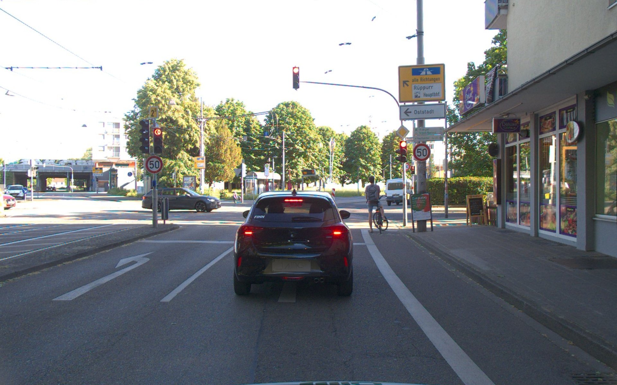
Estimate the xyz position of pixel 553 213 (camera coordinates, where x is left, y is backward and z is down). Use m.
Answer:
(-5.94, -12.84, 0.58)

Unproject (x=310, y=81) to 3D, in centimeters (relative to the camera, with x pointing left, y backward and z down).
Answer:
(11, -2088, -415)

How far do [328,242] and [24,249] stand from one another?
9004 millimetres

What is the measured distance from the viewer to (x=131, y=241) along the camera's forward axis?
44.9 feet

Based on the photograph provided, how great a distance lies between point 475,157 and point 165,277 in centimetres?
3430

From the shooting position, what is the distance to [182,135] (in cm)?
5824

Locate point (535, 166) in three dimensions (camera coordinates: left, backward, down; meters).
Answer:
(-5.89, -13.76, -0.57)

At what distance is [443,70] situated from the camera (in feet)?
57.1

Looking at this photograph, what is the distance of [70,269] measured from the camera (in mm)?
9364

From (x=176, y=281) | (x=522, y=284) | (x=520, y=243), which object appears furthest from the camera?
(x=520, y=243)

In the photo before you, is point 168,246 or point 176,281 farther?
point 168,246

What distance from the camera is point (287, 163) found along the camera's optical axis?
75730mm

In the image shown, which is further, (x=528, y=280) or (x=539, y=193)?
(x=539, y=193)

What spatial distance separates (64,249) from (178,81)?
5262 cm

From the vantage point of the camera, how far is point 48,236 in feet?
52.1

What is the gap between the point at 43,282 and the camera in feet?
26.7

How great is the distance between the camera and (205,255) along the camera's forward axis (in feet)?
37.8

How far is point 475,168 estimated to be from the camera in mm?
38945

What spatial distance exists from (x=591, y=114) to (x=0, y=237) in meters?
16.1

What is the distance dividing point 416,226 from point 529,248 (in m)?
8.87

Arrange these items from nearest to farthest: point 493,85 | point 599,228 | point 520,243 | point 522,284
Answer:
1. point 522,284
2. point 599,228
3. point 520,243
4. point 493,85

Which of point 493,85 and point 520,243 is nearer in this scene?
point 520,243

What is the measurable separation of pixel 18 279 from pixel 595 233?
10.8 meters
